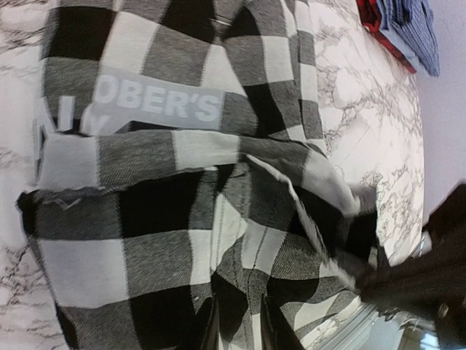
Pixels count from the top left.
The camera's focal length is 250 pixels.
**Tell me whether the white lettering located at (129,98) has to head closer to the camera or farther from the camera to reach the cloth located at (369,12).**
farther

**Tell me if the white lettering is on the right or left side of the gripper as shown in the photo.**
left

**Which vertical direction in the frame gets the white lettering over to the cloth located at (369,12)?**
up

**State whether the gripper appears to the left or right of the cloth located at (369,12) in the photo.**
left

